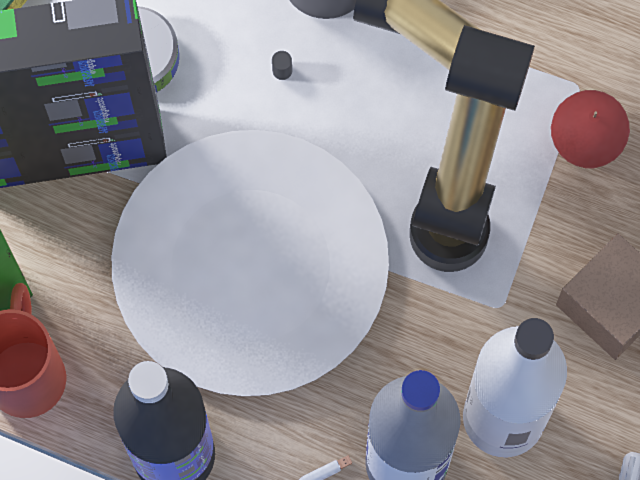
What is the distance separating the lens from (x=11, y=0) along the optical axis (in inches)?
80.36

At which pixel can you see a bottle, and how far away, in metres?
(412,429), 1.716 metres

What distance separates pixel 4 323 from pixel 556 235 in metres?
0.524

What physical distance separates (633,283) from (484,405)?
0.724 ft

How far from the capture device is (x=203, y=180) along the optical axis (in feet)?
6.599

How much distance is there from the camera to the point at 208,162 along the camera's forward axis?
6.602 ft

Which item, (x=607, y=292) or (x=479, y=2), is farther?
(x=479, y=2)

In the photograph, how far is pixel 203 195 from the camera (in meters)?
2.011

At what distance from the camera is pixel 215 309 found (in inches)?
77.97

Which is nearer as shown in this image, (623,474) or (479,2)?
(623,474)

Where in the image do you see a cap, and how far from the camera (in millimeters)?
(282,65), 2026 millimeters

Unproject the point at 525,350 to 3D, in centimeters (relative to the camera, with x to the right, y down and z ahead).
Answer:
(16.2, 8.7, 166.3)

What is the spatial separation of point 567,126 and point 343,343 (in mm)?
291

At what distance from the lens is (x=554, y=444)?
6.388ft

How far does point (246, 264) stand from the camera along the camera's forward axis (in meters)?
1.993

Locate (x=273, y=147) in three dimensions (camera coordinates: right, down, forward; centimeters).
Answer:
(-4.4, -8.8, 201.4)

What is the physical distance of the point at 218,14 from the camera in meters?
2.072

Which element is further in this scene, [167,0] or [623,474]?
[167,0]

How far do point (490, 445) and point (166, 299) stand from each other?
332mm
